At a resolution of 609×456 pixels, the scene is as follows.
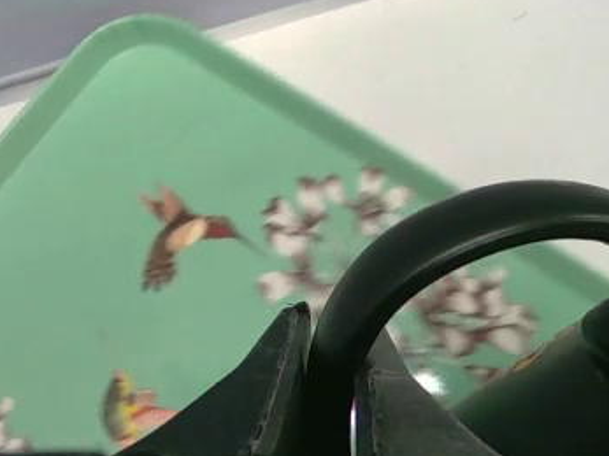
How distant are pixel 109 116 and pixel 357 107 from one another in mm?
146

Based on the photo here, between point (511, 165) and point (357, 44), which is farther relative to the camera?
point (357, 44)

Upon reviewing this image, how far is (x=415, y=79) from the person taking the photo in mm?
422

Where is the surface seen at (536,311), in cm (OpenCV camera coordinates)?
(12.8, 4.6, 37.2)

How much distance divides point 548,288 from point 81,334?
256mm

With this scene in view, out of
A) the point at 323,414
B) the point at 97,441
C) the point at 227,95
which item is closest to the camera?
the point at 323,414

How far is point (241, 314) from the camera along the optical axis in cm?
37.7

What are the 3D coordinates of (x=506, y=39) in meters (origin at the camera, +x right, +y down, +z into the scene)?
(0.128, -0.119, 0.429)

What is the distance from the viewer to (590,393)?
13.0 cm

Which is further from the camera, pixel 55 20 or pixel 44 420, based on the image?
pixel 55 20

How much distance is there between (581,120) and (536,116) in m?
0.028

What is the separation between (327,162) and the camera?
40.2cm

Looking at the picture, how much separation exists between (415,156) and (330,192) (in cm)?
5.6

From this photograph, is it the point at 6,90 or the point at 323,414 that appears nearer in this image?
the point at 323,414

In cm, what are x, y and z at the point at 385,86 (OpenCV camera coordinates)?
(5.0, -8.6, 42.1)

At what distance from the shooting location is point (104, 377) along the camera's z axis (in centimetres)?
36.9

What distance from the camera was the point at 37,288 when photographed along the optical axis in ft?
1.263

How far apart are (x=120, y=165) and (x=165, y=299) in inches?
3.30

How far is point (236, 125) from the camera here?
411 millimetres

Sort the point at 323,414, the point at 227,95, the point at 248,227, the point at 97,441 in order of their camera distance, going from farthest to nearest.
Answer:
the point at 227,95, the point at 248,227, the point at 97,441, the point at 323,414

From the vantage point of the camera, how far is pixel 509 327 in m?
0.370

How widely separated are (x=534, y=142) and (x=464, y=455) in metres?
0.362

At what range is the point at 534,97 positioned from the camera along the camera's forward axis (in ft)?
1.366
